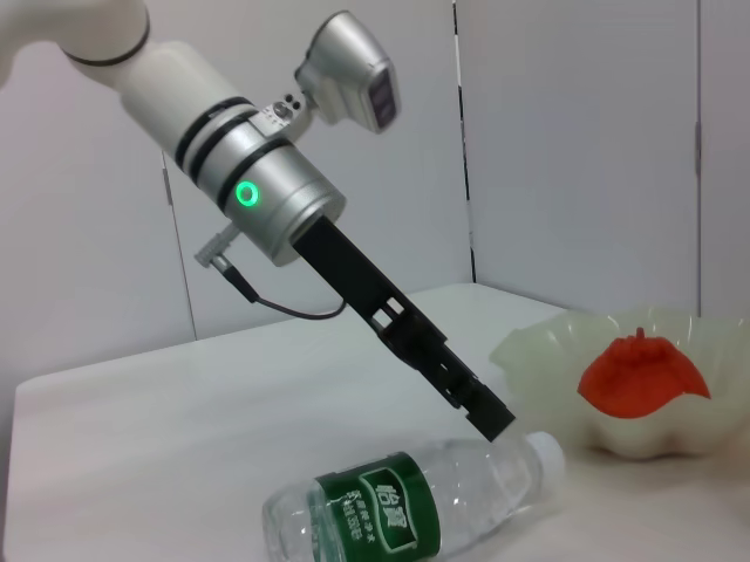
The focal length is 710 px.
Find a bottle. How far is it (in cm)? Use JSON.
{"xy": [425, 502], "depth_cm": 37.6}
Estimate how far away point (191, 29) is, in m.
0.821
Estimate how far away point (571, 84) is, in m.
0.769
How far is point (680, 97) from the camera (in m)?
0.643
